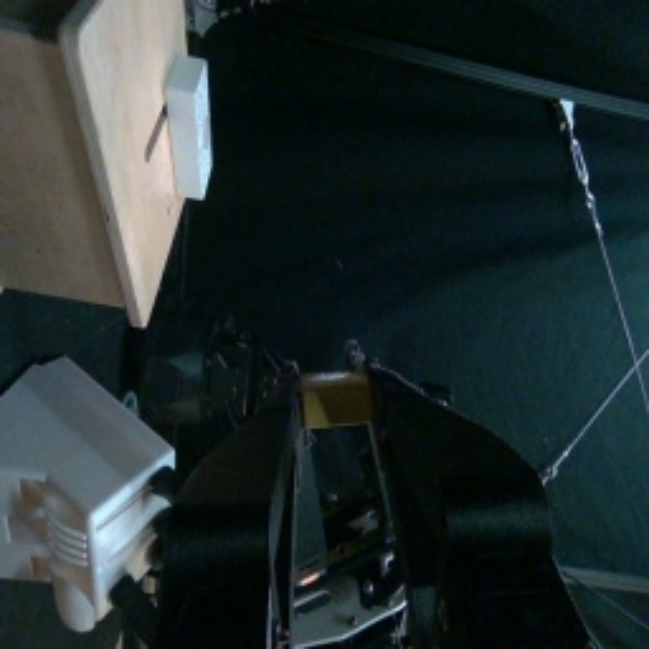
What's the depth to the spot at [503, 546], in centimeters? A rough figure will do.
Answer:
7
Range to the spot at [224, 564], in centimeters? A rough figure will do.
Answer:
7
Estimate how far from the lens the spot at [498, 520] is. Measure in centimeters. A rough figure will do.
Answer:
7
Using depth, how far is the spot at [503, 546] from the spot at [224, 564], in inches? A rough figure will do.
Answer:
2
